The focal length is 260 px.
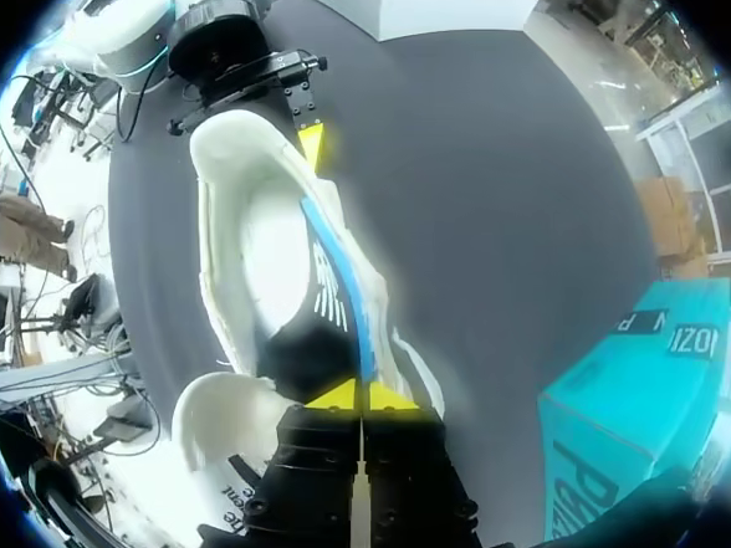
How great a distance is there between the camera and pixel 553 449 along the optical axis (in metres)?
0.17

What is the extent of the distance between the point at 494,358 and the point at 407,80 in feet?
0.95

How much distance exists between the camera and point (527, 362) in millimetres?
201

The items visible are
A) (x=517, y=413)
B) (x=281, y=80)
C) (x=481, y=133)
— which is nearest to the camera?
(x=281, y=80)

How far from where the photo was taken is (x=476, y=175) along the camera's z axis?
0.21 m

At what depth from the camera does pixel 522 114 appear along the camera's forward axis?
0.22 meters

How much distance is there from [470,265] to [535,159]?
0.15 m

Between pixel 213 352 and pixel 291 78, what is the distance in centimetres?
24.1

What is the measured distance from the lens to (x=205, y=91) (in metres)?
0.15

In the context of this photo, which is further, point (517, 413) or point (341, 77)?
point (341, 77)

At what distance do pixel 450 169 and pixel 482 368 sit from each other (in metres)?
0.18

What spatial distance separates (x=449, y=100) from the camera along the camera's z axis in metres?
0.22

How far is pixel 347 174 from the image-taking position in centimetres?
21.3

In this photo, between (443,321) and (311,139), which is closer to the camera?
(311,139)

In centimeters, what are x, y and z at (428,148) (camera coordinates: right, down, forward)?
(5.7, -11.5, 21.6)

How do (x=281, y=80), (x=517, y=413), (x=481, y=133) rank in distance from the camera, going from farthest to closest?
1. (x=481, y=133)
2. (x=517, y=413)
3. (x=281, y=80)

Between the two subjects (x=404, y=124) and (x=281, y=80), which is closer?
(x=281, y=80)

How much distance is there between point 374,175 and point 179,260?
0.20 metres

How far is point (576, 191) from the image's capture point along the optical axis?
214 mm

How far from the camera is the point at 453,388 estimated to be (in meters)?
0.20

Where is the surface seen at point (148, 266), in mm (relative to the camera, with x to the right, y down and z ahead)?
(-229, -11, 208)

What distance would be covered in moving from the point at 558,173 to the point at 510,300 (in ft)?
0.52

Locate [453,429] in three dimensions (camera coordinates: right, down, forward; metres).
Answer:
(0.079, 0.138, 0.196)
